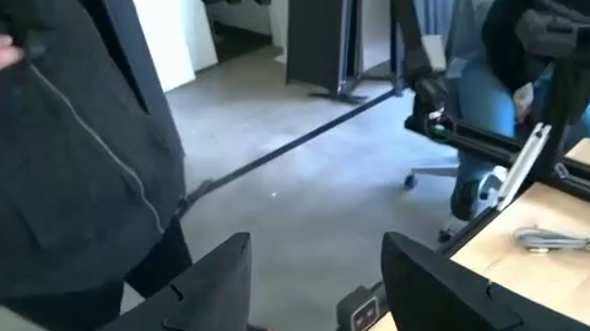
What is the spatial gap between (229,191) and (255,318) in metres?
0.816

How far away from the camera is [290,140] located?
2.514 m

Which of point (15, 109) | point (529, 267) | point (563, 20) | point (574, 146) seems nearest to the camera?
point (563, 20)

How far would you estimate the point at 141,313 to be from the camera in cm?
6.2

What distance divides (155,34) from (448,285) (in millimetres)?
3471

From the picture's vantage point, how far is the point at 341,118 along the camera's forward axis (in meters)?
2.658

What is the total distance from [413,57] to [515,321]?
808 millimetres

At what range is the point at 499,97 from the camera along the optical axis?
136.8 cm

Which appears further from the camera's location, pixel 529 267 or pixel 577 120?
pixel 577 120

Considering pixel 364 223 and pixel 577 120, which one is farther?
pixel 364 223

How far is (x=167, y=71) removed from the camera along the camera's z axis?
333.4cm

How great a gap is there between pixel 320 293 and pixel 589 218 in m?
1.071

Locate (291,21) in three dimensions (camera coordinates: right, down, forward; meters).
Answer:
(-0.030, -1.085, 3.038)

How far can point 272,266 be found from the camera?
1.674m

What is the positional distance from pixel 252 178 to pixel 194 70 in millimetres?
1793

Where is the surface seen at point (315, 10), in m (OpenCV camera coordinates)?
(0.143, -1.080, 2.814)

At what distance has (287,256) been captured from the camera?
1.711m

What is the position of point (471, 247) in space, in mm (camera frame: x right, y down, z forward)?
(264, 123, 597)

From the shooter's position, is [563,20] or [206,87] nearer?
[563,20]

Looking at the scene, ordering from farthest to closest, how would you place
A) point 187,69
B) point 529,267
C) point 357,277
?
point 187,69, point 357,277, point 529,267

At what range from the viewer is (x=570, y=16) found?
1.134 feet

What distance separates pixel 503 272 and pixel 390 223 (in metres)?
1.273

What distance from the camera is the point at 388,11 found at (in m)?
2.968
